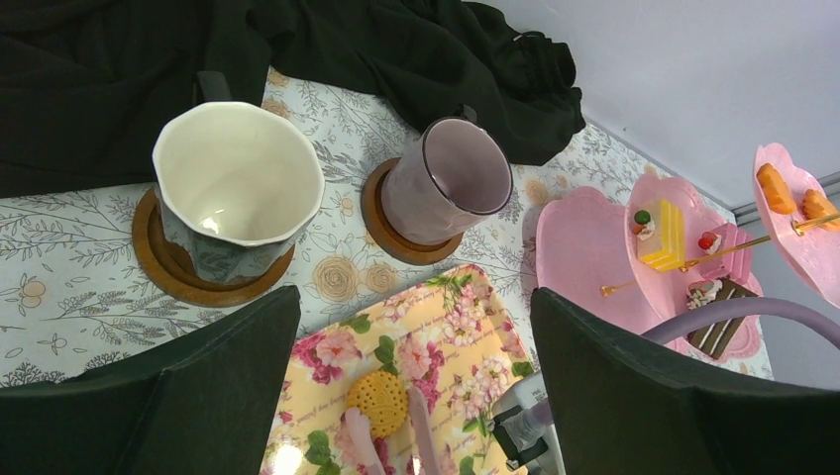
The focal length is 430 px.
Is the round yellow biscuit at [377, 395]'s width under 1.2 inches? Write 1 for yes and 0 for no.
0
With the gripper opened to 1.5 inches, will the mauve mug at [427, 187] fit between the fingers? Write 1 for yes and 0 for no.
0
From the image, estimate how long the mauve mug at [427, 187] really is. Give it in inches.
4.5
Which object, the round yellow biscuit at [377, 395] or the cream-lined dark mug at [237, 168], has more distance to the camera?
round yellow biscuit
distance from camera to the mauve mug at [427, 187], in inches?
12.7
